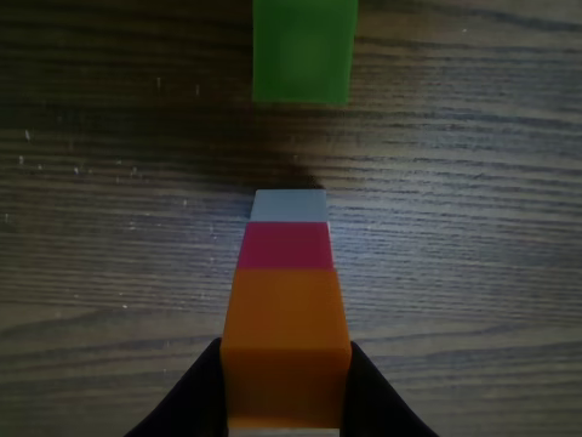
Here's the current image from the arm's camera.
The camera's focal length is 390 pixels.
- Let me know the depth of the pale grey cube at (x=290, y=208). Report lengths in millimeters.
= 131
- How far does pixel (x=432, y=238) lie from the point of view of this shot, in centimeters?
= 15.5
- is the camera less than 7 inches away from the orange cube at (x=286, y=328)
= Yes
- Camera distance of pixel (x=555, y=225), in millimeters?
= 152
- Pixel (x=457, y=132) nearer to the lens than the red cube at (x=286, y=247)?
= No
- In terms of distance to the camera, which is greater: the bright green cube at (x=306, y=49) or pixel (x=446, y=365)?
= pixel (x=446, y=365)
